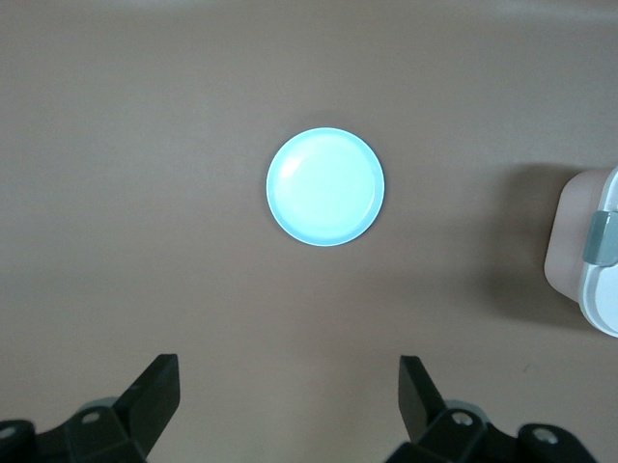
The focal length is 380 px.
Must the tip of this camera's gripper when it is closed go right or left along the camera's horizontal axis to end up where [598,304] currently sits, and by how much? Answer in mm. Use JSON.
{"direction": "right", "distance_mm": 360}

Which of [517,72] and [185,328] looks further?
[185,328]

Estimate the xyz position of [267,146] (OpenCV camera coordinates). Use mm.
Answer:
(-71, -145, 605)

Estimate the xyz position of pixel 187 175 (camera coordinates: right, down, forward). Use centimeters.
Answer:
(-20.6, -10.0, 61.8)

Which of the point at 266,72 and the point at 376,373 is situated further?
the point at 376,373

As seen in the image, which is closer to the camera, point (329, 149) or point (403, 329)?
point (329, 149)

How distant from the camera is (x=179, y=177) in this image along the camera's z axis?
2.033 ft

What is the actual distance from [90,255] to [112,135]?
21.0 cm

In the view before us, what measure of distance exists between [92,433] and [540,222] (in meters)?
0.66

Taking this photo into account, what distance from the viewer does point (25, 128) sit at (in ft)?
2.04

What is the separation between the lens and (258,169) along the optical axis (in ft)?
2.00

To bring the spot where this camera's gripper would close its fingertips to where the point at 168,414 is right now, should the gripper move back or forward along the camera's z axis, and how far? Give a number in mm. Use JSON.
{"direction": "back", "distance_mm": 23}

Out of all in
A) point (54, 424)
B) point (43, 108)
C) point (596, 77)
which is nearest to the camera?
point (596, 77)

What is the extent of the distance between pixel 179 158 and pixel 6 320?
44.0 centimetres

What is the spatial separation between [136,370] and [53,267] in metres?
0.23

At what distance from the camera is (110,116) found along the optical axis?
612 millimetres

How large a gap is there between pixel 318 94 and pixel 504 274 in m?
0.42

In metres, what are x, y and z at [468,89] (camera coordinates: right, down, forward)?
(0.243, -0.227, 0.576)

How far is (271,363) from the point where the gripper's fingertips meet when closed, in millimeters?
519

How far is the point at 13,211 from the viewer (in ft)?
2.11

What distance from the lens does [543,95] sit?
0.57 meters

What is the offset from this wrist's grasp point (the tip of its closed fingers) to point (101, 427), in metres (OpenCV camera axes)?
(-0.046, -0.010, -0.064)

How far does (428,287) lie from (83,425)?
581 millimetres

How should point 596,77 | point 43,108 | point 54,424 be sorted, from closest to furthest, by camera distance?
point 596,77 < point 43,108 < point 54,424

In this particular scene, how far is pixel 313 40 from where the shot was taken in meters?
0.58

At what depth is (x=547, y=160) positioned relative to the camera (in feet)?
1.91

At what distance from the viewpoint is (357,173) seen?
0.59 m
